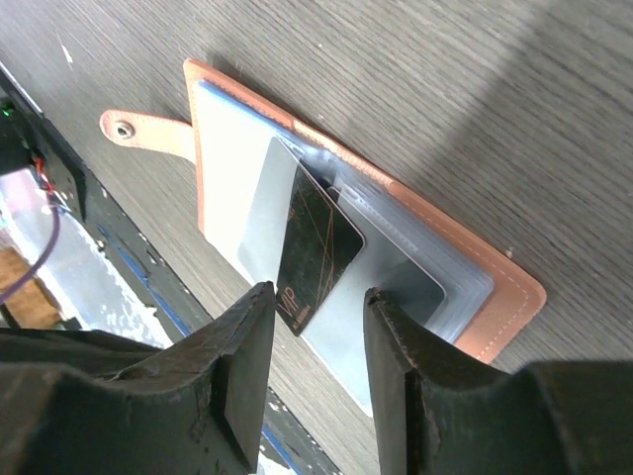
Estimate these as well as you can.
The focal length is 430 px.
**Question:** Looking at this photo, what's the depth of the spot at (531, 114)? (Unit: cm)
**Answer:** Roughly 10.2 cm

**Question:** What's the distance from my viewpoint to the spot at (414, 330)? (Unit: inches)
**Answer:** Roughly 4.0 in

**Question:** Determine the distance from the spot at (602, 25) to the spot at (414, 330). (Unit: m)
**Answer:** Roughly 0.076 m

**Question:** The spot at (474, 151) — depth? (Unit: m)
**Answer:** Roughly 0.117 m

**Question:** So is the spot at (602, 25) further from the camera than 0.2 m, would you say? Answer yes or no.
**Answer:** No

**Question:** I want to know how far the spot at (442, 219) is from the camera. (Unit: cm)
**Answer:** Roughly 13.1 cm

